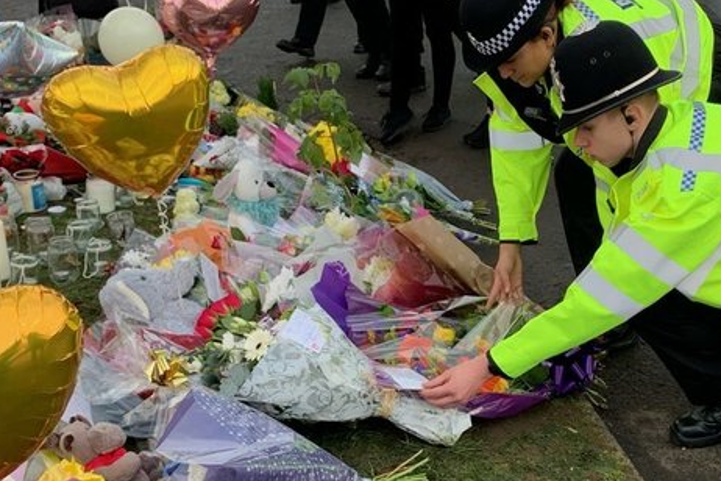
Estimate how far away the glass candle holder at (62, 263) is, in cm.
485.9
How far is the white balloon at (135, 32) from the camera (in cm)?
589.8
